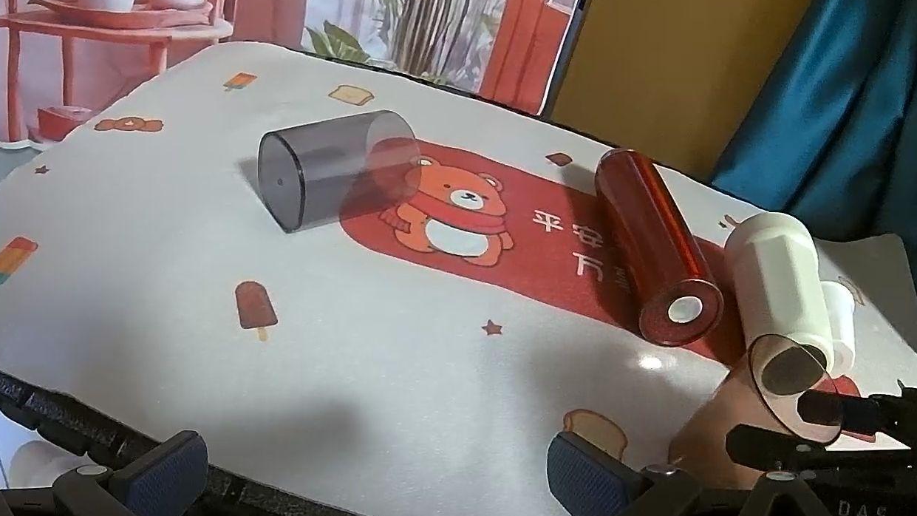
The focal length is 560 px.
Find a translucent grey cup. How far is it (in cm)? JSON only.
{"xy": [332, 171], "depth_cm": 33.7}
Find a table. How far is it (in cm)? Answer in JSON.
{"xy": [126, 248], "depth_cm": 32.1}
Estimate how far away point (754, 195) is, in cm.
59.8
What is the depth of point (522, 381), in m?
0.308
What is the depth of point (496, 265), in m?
0.381
